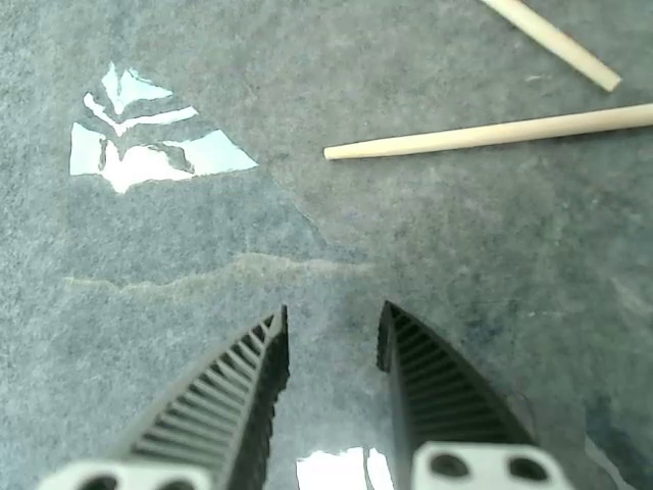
- Tell me which of the spot at pixel [604, 68] and the spot at pixel [39, 112] sits nearer to the lens.
- the spot at pixel [604, 68]
- Tell me which of the spot at pixel [283, 434] and the spot at pixel [99, 377] sits nearer to the lens.
- the spot at pixel [283, 434]
- Tell me which of the spot at pixel [143, 177] and the spot at pixel [394, 215] sits nearer to the lens.
- the spot at pixel [394, 215]
- Work out how far the spot at pixel [333, 356] is from the camera's viewpoint.
- 14.7 cm
